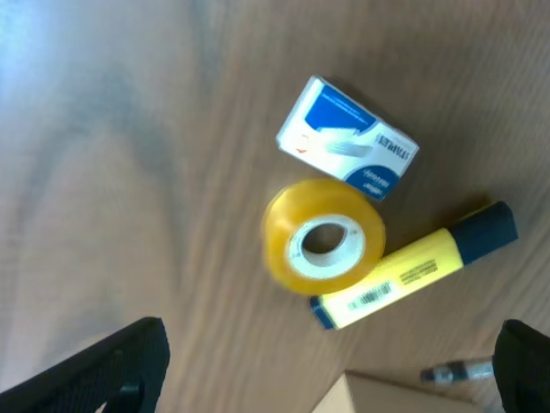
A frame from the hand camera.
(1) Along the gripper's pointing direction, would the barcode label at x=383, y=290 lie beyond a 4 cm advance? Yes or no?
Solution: Yes.
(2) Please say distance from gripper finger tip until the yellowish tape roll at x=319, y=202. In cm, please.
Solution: About 7.4 cm.
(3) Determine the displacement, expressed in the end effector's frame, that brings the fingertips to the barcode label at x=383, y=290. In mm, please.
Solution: 29 mm to the right; 52 mm down; 84 mm forward.
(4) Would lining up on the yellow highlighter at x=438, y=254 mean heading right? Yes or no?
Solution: Yes.
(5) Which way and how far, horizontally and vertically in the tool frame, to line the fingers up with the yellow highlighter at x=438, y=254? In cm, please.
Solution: 5.7 cm to the right; 3.3 cm down.
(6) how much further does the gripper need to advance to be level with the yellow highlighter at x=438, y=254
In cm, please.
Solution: About 8.9 cm.
